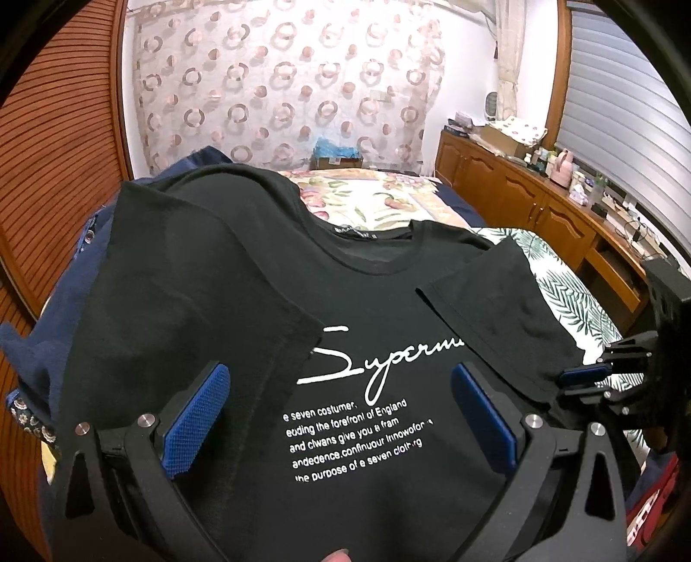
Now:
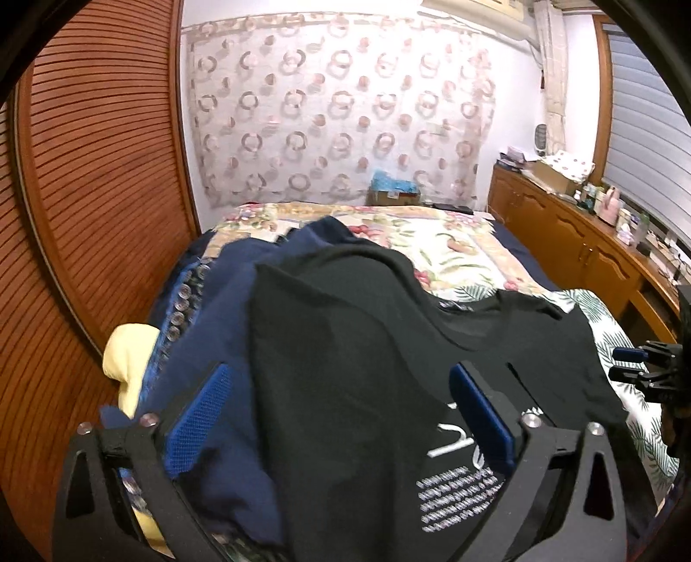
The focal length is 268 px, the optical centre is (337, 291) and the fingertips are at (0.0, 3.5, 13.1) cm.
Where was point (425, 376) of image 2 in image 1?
[298, 293]
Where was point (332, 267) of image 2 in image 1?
[192, 184]
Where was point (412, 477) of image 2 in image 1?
[278, 408]
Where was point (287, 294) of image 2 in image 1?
[139, 204]
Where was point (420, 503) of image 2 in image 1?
[290, 444]
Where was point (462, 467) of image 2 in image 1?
[349, 402]
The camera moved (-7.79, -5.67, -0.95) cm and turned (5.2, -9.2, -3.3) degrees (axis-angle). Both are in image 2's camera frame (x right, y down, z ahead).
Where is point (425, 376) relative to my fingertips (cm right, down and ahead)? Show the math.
Same point in image 1: (298, 293)
Lens distortion: too large to triangulate
Estimated depth ≈ 22.7 cm
Right of the camera ≈ 8.1 cm
Down from the camera ≈ 7.7 cm
Offset = (right, down, depth) − fingertips = (8.1, 7.7, 22.7) − (0.0, 3.5, 13.1) = (8.1, 4.2, 9.6) cm
Between the fingers? no
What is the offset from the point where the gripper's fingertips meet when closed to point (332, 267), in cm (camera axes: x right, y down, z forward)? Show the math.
Same point in image 1: (192, 184)
Lens distortion: too large to triangulate
Estimated depth ≈ 21.5 cm
Right of the camera = (x − centre x) × depth ÷ focal length = (332 − 337) × 21.5 ÷ 268 = -0.4 cm
Down from the camera = (y − centre y) × depth ÷ focal length = (267 − 291) × 21.5 ÷ 268 = -1.9 cm
Offset = (right, down, depth) − fingertips = (-0.4, -1.9, 21.5) − (0.0, 3.5, 13.1) = (-0.4, -5.4, 8.4) cm
Between the fingers? no
